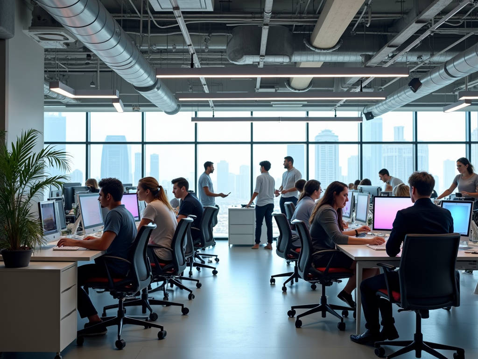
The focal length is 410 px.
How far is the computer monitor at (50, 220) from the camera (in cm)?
399.8
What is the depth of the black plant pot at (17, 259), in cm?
311.7
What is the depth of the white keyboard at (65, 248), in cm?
372.5
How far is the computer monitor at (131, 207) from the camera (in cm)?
550.0
